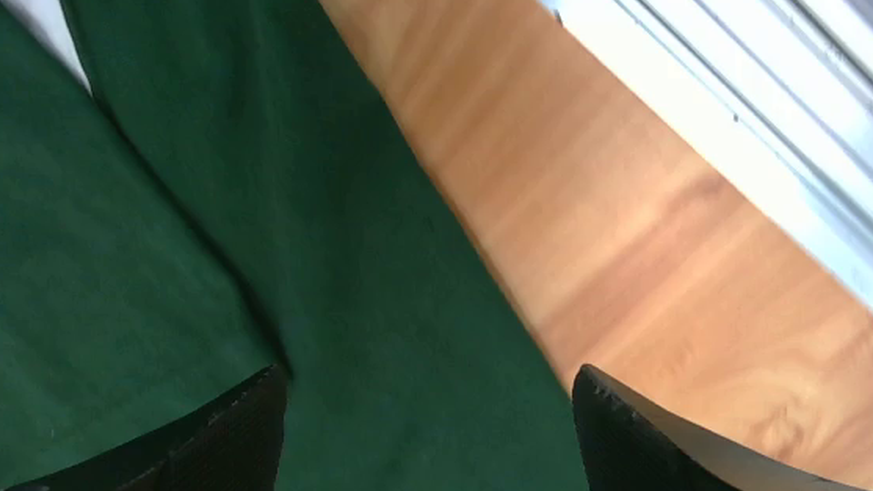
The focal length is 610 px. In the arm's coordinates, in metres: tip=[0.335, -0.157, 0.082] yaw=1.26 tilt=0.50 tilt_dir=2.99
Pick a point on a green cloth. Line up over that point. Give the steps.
Green cloth: at (193, 226)
Spot straight below the gripper: (448, 294)
Gap right in the picture ≈ -0.086 m
Gap up in the picture ≈ 0.022 m
Picture right, in the arm's axes = (cos(yaw), sin(yaw)) = (cos(1.26), sin(1.26)) = (0.306, 0.952)
Picture up, in the arm's axes = (-sin(yaw), cos(yaw)) = (-0.952, 0.306)
Move = gap right × picture right + gap up × picture up = -0.086 × (0.306, 0.952) + 0.022 × (-0.952, 0.306) = (-0.047, -0.075) m
Goal = tip + move = (0.335, -0.157) + (-0.047, -0.075) = (0.288, -0.232) m
Length of the move = √((-0.047)² + (-0.075)²) = 0.089 m
Already lined up (within 0.02 m)? 0.089 ≥ 0.02, so no
